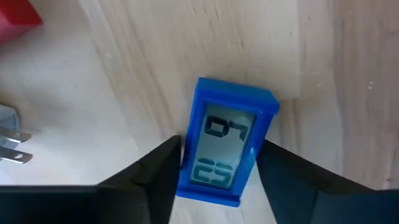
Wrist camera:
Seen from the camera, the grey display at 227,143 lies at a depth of 86mm.
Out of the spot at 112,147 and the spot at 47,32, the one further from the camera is the spot at 112,147.
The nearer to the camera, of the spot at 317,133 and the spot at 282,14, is the spot at 282,14.
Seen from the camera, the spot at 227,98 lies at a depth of 75mm.
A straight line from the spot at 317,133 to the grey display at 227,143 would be 43mm long.
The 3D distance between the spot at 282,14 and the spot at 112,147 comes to 95mm.
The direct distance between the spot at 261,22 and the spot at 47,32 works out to 82mm.
